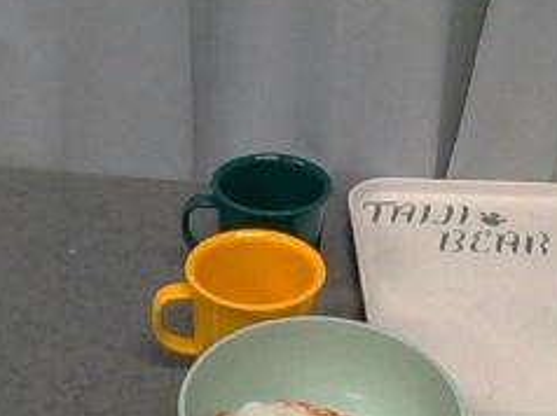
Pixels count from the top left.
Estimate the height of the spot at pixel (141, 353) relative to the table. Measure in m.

0.000 m.

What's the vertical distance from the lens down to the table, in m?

0.347 m.

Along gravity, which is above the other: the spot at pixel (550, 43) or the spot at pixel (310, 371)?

The spot at pixel (550, 43).

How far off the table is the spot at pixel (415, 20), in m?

0.146 m.

